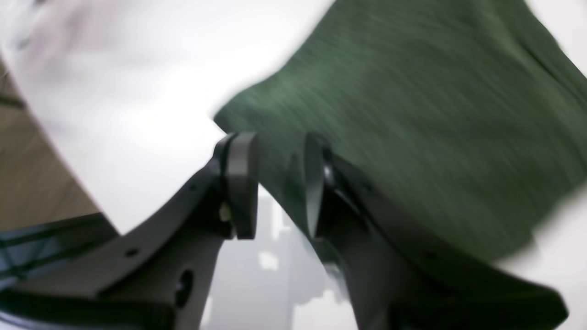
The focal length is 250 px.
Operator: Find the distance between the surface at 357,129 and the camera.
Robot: I'd say 0.210 metres.
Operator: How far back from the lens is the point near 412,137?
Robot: That's 0.206 metres.
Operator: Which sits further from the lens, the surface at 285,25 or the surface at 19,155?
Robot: The farther one is the surface at 19,155.
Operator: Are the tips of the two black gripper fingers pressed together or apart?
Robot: Apart
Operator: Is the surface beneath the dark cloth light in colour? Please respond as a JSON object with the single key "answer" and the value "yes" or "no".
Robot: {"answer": "yes"}
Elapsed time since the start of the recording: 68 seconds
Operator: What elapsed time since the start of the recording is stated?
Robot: 68 seconds
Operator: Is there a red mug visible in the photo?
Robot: No
